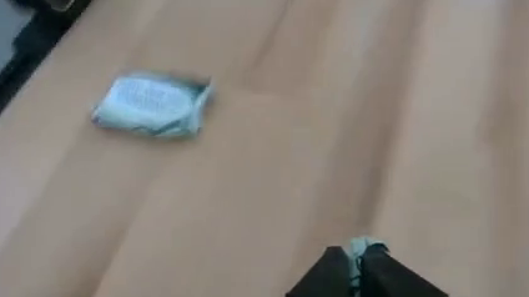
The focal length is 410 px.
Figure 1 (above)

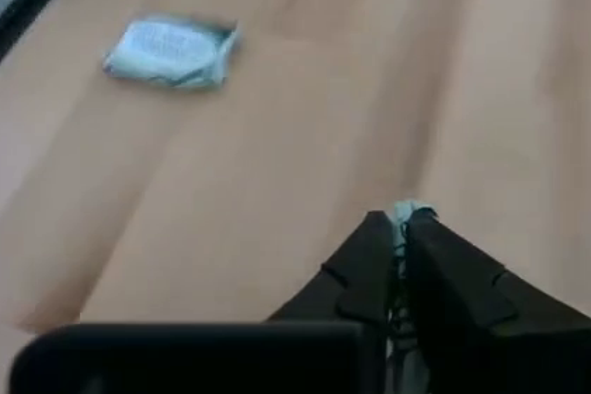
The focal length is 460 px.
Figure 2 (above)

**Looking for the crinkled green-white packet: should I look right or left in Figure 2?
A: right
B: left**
B

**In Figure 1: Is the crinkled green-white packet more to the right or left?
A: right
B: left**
B

